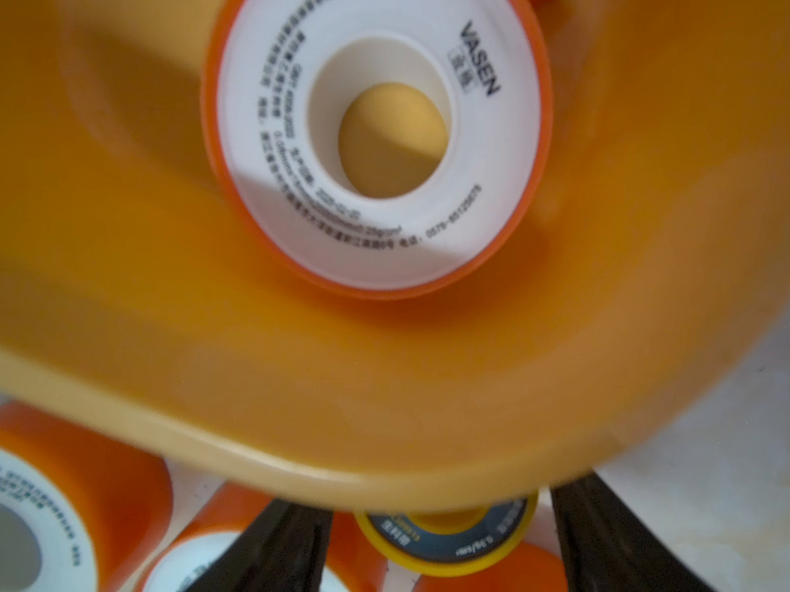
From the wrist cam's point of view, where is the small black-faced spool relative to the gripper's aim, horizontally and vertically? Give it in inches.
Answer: 0.0 in right / 0.7 in down
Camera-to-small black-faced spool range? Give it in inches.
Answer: 3.9 in
